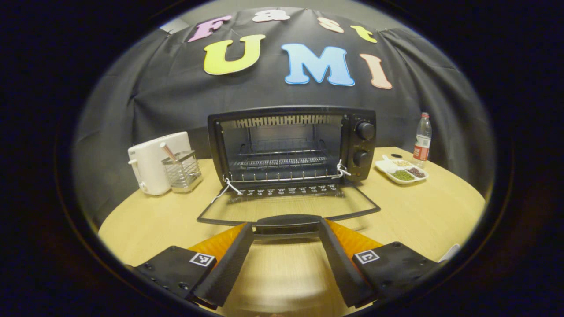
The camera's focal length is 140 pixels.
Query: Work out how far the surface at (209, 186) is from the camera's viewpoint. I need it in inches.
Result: It's roughly 14.8 in from the lens.
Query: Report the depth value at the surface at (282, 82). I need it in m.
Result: It's 0.558 m away.
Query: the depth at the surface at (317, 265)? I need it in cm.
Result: Close to 13.1 cm.
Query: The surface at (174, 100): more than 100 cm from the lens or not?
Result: no
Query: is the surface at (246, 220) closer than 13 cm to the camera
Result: no
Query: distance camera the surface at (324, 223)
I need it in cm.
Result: Approximately 13.4 cm.
